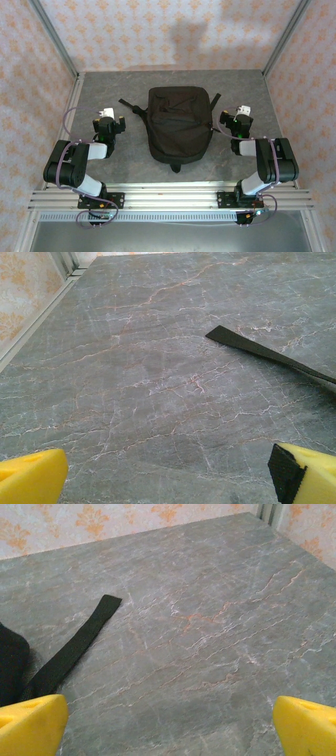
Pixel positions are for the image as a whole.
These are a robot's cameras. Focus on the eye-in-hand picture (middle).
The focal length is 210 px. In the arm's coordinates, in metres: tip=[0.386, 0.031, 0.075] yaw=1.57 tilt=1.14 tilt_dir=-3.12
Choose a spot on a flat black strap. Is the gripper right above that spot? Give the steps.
Flat black strap: pixel (262, 349)
Where the gripper would land: (175, 486)
Error right in the picture ≈ 0.094 m
Error up in the picture ≈ 0.125 m
Picture right, in the arm's axes = (cos(yaw), sin(yaw)) = (cos(1.57), sin(1.57)) = (0.001, 1.000)
Picture up, in the arm's axes = (-sin(yaw), cos(yaw)) = (-1.000, 0.001)
Move = error right × picture right + error up × picture up = 0.094 × (0.001, 1.000) + 0.125 × (-1.000, 0.001) = (-0.125, 0.094) m
New position = tip + move = (0.386, 0.031) + (-0.125, 0.094) = (0.261, 0.125) m
Length of the move = √((-0.125)² + 0.094²) = 0.156 m
Lined up (within 0.02 m)? 0.156 ≥ 0.02, so no
